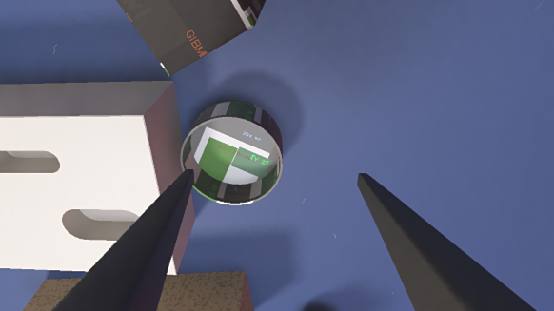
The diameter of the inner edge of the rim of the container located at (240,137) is 6.1 cm.
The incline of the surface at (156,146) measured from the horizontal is 90°.
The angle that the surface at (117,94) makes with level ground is 90°.
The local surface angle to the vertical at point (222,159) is 90°.
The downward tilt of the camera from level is 60°.
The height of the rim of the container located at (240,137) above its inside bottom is 2.2 cm.
